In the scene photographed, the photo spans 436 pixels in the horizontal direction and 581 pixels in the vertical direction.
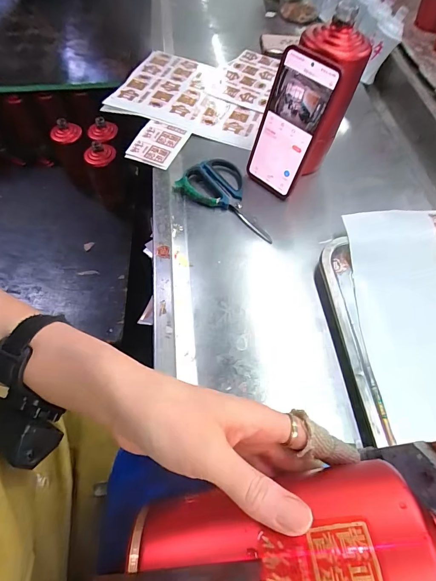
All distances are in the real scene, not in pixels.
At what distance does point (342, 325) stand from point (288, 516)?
0.779 feet

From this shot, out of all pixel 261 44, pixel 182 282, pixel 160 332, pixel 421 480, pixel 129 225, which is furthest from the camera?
pixel 129 225

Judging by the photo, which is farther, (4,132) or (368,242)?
(4,132)

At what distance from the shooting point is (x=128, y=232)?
942 millimetres

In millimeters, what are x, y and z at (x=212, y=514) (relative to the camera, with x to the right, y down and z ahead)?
(-3, 142, 208)

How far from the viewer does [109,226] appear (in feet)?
3.117

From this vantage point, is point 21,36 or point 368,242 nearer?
point 368,242

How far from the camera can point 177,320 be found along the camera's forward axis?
14.76 inches

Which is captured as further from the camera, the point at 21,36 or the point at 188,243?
the point at 21,36

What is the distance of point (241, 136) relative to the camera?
563 millimetres

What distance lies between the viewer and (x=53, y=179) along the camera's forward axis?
3.446 ft

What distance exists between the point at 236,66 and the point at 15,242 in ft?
2.609

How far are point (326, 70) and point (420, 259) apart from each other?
9.92 inches

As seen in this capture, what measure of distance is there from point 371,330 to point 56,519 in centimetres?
40.3

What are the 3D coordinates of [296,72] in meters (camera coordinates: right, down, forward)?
(0.095, -0.265, 0.400)

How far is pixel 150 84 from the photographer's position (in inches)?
24.01

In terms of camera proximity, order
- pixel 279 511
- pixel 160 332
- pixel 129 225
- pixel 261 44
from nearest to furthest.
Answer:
1. pixel 279 511
2. pixel 160 332
3. pixel 261 44
4. pixel 129 225

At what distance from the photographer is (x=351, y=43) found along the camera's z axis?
1.272ft

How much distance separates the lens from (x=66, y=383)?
0.737 feet

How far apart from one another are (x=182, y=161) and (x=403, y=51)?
1.838 ft

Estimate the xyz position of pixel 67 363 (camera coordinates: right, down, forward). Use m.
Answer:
(-0.099, 0.048, 0.217)

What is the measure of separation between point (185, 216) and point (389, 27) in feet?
1.917

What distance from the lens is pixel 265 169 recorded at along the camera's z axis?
0.491 metres
